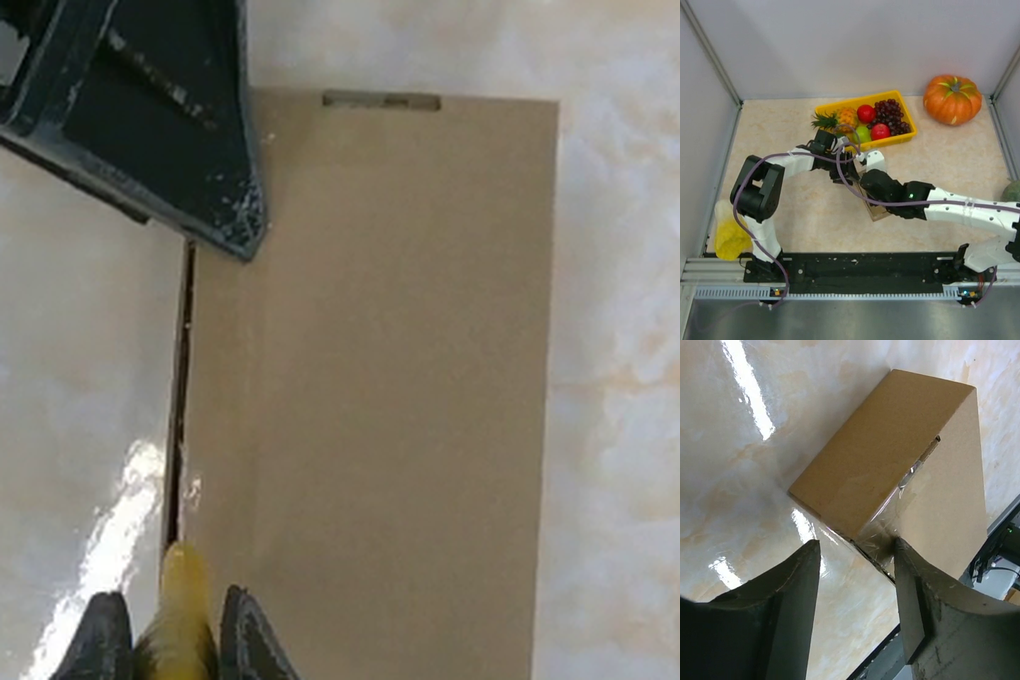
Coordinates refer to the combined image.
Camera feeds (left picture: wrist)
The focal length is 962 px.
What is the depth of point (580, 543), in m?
0.291
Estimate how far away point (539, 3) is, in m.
0.293
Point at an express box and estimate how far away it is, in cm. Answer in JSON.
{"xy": [385, 431], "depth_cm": 24.1}
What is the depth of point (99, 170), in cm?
19.6
